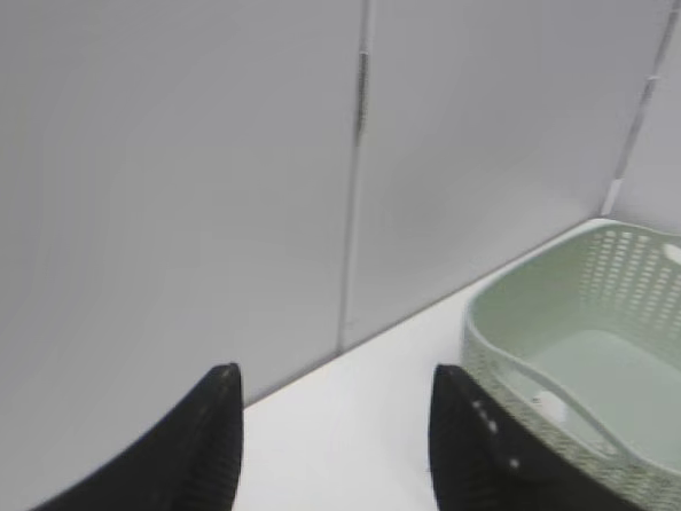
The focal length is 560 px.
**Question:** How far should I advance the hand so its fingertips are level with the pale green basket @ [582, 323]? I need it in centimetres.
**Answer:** 29.7 centimetres

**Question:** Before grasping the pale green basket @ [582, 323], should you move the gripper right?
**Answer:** yes

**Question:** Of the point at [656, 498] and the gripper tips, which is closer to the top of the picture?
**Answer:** the gripper tips

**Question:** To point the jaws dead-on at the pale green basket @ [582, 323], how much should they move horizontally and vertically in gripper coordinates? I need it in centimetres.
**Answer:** 20.1 centimetres to the right; 13.8 centimetres down

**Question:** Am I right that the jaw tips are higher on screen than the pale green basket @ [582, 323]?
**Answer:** no

